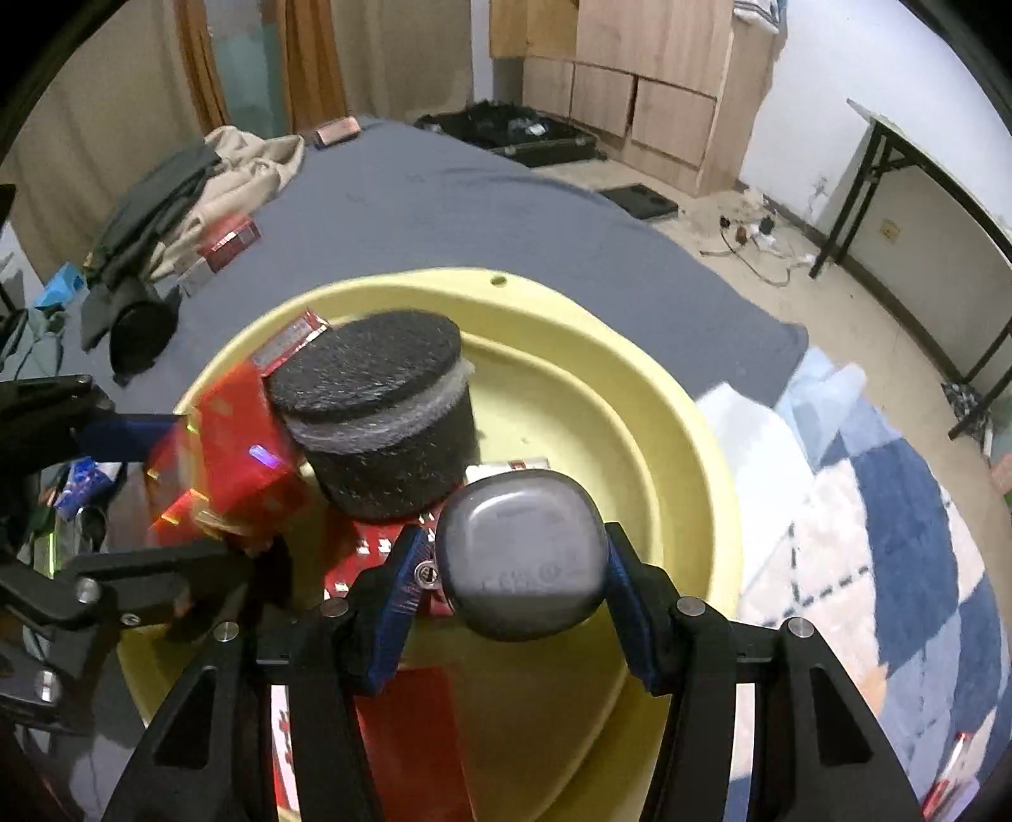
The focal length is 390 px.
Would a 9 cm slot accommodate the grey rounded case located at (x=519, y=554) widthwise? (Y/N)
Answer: Y
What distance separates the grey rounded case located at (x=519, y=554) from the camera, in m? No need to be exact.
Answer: Roughly 0.09 m
